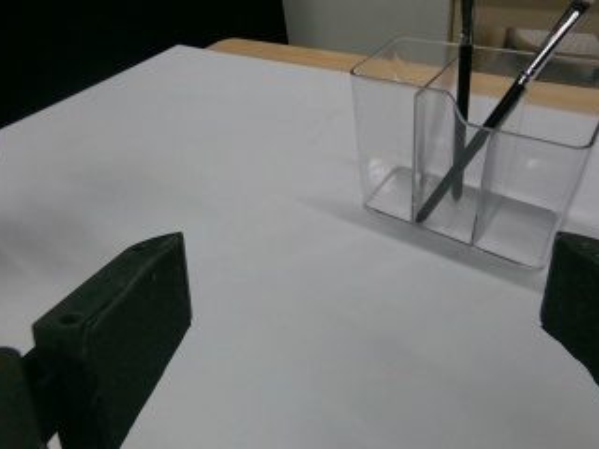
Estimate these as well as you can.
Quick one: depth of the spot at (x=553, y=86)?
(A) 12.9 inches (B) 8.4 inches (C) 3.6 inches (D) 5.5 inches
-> B
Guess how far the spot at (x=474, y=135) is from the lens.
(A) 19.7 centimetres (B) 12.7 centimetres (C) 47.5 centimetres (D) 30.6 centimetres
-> A
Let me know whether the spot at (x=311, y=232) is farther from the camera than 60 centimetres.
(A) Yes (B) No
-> B
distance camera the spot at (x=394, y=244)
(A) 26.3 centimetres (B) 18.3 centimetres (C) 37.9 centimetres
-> A
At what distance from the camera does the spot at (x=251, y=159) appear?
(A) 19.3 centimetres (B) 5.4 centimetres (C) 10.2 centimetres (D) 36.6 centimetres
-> D
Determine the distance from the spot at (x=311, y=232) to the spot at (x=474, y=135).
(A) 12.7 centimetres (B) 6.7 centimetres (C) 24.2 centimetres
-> A
